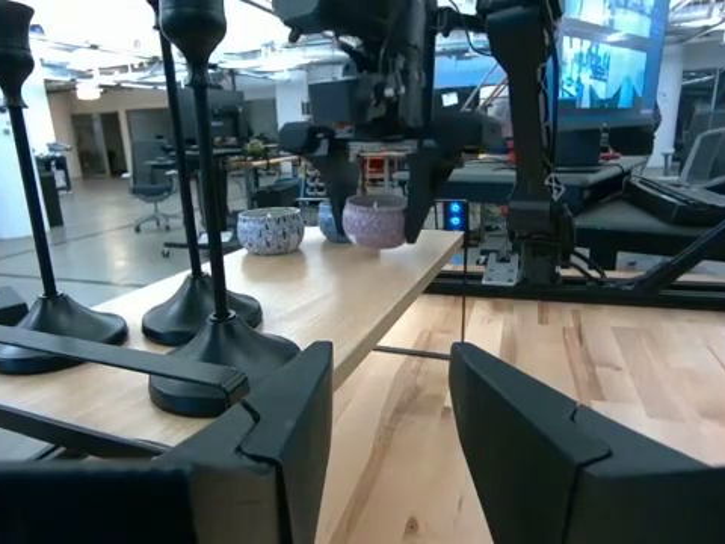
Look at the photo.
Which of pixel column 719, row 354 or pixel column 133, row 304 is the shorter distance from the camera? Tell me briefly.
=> Pixel column 133, row 304 is the nearer one.
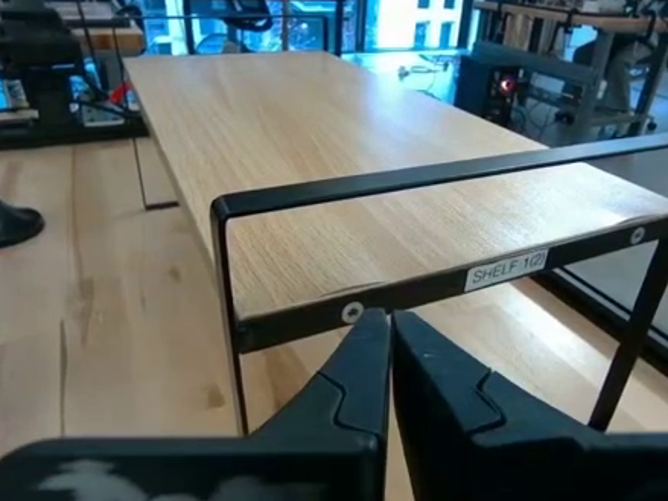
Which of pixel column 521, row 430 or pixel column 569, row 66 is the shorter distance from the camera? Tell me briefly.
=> Pixel column 521, row 430 is the nearer one.
